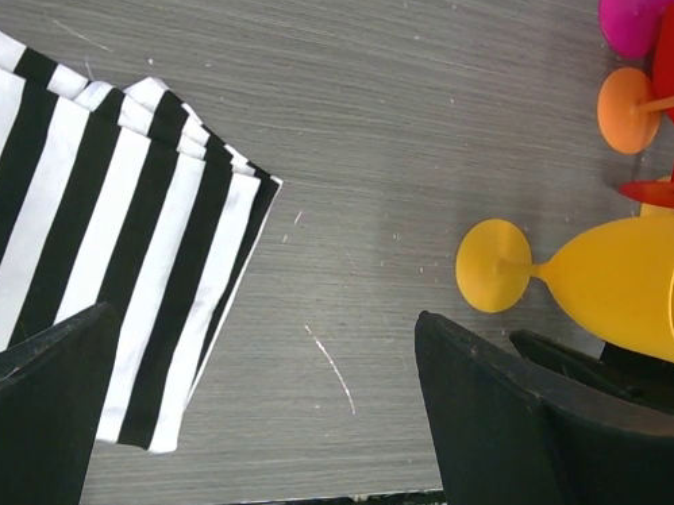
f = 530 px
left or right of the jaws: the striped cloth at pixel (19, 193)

left

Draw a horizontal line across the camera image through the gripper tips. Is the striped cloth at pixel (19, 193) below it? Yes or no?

No.

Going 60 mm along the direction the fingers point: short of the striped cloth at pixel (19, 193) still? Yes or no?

Yes.

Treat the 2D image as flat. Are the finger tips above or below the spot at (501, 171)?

Below.

